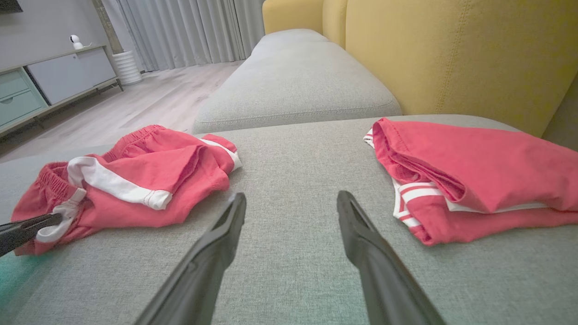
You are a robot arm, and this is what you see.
Query: Give me the depth of the spot at pixel 282,16.
[A] 358.6 cm
[B] 250.7 cm
Result: B
Query: Which is the far one, the spot at pixel 74,142 or the spot at pixel 433,18?
[A] the spot at pixel 74,142
[B] the spot at pixel 433,18
Result: A
Query: Find how much deeper the spot at pixel 94,161 is than the spot at pixel 401,212 in this image.
[A] 3.7 cm
[B] 6.2 cm
Result: A
Query: Which would the camera see as farther away: the spot at pixel 61,9 or the spot at pixel 453,51?
[A] the spot at pixel 453,51
[B] the spot at pixel 61,9
Result: B
Query: Give an estimate of the distance between the spot at pixel 61,9 and the spot at pixel 94,161.
[A] 165.0 cm
[B] 332.2 cm
Result: B
